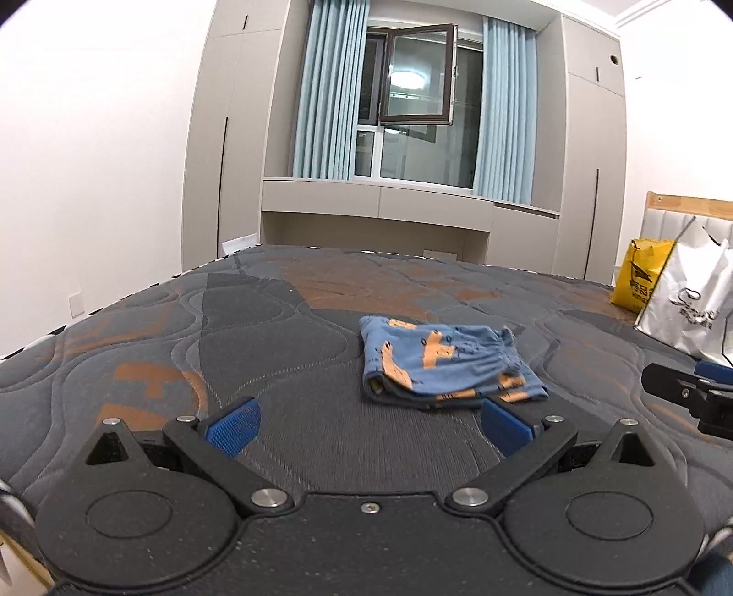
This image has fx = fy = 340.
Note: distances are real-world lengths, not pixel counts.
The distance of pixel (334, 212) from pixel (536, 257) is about 4.2 ft.
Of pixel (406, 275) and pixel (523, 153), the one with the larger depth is pixel (523, 153).
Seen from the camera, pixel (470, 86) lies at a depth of 7.9 ft.
